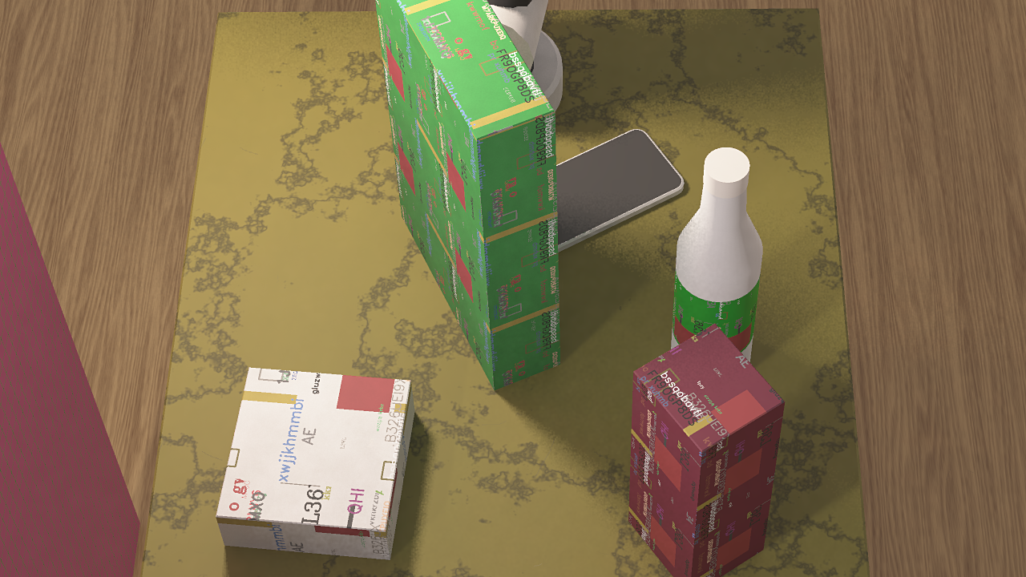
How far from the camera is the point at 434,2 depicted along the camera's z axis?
53.89 inches

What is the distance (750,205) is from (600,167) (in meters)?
0.12

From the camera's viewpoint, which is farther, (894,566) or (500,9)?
(894,566)

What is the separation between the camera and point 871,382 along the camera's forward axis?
263.4 centimetres

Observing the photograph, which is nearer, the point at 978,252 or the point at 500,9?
the point at 500,9

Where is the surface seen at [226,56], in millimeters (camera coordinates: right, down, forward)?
(-243, -197, 1743)

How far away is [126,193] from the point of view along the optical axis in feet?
9.35

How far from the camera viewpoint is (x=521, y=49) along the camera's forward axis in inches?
62.70

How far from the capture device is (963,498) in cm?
253.2

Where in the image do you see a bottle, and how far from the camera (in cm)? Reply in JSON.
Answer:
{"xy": [719, 257], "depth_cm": 141.1}

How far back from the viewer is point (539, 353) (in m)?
1.53

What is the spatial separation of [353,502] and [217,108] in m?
0.42

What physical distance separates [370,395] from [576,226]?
0.24 meters

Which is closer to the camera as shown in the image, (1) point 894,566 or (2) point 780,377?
(2) point 780,377

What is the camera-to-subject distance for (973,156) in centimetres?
284.2

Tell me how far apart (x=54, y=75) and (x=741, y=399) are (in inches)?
74.98

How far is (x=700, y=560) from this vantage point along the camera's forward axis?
1401 millimetres

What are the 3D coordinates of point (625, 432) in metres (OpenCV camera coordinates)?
(0.083, 0.106, 1.517)
